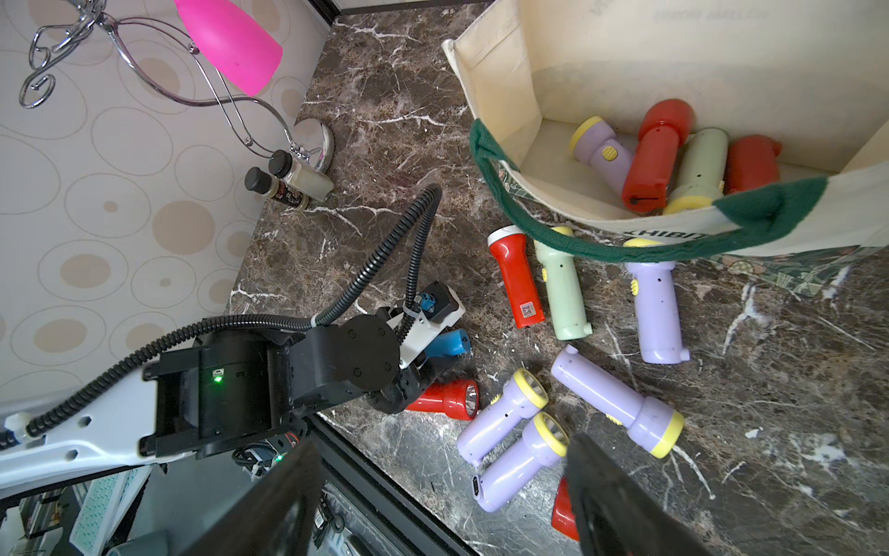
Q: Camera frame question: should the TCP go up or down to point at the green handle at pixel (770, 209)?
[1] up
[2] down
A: [1]
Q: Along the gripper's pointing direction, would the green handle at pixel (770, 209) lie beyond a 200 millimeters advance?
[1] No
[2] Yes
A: [1]
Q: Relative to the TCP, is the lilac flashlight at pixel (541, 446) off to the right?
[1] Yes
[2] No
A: [1]
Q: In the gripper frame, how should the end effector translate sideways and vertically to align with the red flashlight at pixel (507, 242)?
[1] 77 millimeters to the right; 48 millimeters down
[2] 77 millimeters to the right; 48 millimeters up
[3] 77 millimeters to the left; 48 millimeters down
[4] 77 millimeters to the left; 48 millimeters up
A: [1]
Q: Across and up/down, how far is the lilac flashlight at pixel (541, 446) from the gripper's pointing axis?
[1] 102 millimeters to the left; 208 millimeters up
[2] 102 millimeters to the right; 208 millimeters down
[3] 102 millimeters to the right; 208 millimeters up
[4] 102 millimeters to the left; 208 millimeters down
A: [2]
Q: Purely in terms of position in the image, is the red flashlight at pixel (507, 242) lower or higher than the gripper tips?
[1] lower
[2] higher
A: [2]
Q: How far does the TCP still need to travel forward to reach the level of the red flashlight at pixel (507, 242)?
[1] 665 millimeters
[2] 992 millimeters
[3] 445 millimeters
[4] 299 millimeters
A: [4]
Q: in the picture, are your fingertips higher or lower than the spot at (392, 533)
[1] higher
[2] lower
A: [1]
